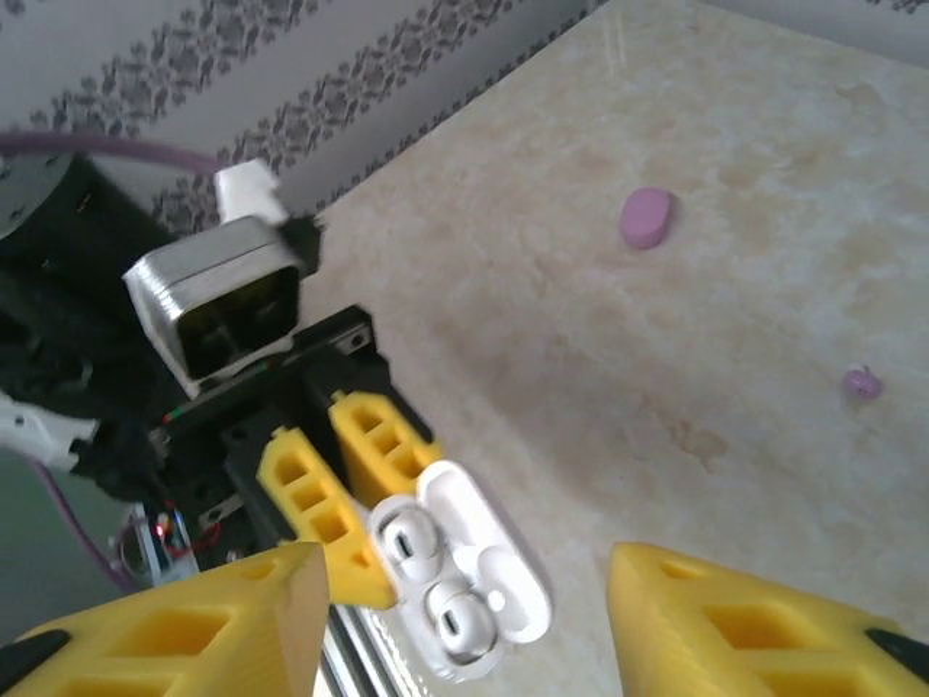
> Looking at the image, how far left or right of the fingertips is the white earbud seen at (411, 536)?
left 0.016 metres
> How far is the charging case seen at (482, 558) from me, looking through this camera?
0.172 metres
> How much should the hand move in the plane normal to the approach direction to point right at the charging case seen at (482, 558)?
right 0.005 metres, down 0.058 metres
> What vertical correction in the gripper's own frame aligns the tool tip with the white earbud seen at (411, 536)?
down 0.052 metres
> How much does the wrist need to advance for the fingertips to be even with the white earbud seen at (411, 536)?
0.063 metres
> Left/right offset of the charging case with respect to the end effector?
right 0.005 metres
